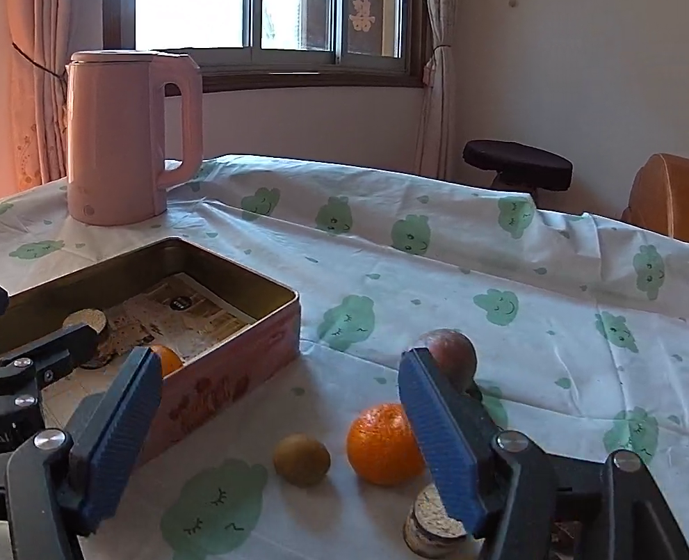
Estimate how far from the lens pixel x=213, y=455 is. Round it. 0.2 m
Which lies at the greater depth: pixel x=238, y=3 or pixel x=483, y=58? pixel x=483, y=58
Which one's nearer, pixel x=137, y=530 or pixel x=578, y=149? pixel x=137, y=530
